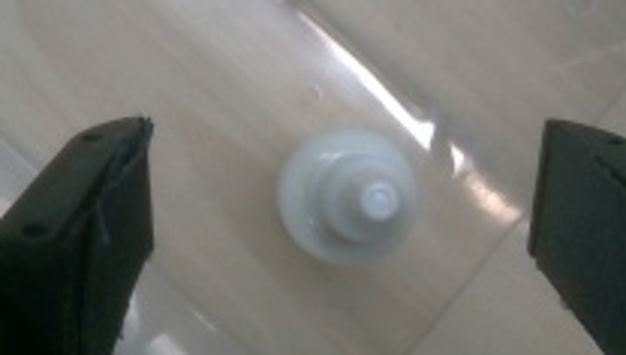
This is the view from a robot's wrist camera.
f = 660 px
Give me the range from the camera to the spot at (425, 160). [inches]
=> About 7.9 inches.
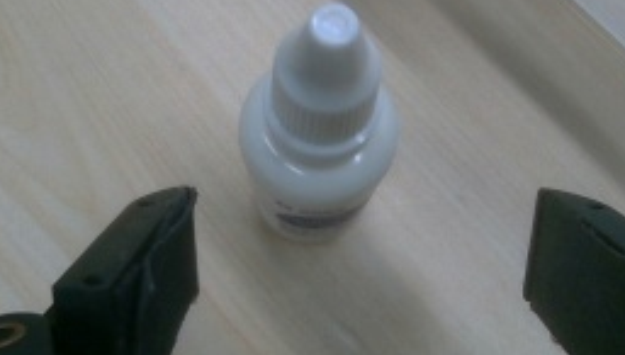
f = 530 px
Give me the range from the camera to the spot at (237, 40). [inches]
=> About 6.1 inches.
